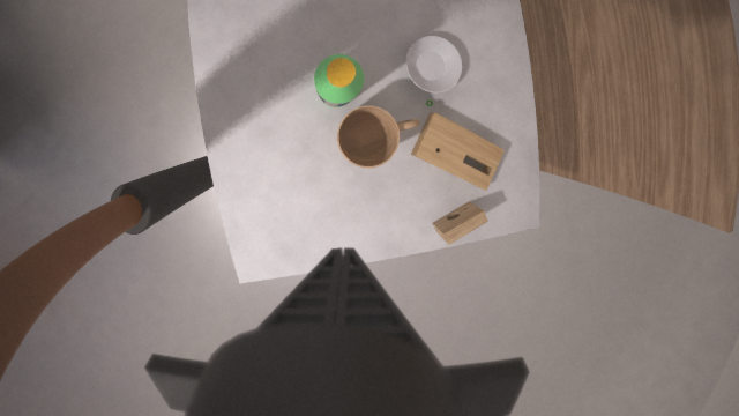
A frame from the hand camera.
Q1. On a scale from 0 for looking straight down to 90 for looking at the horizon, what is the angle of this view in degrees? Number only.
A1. 16

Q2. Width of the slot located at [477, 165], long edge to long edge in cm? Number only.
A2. 1.4

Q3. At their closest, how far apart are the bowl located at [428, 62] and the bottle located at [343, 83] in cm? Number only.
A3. 7.8

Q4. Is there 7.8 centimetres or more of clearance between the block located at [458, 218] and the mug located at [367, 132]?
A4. yes

